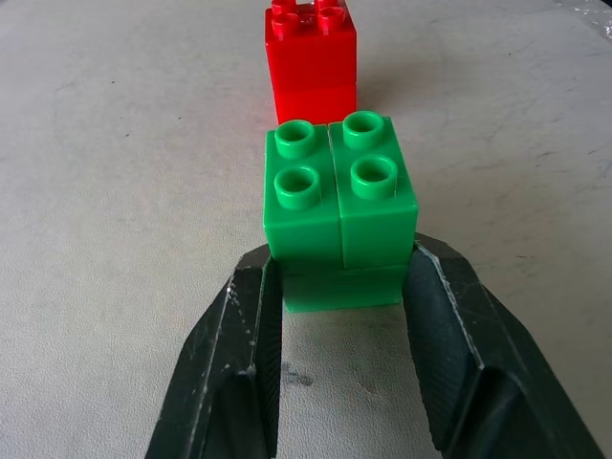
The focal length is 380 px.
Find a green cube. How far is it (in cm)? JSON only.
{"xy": [300, 196], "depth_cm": 7.9}
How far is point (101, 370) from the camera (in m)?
0.103
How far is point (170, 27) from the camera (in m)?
0.230
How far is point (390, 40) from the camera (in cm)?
19.9
